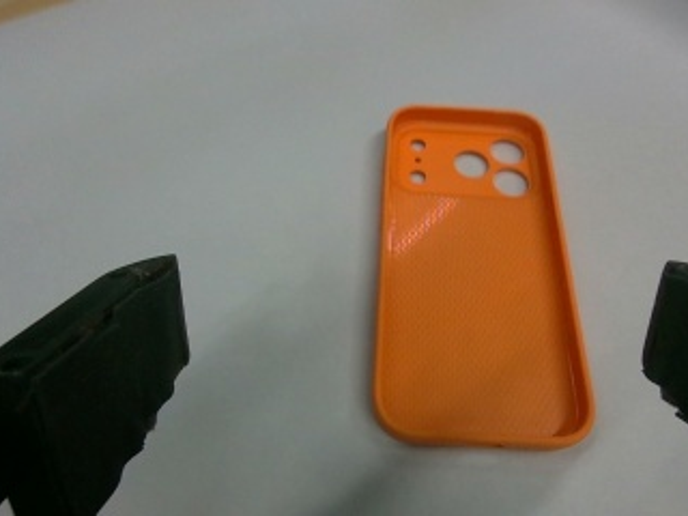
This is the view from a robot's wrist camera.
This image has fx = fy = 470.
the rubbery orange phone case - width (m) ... 0.08
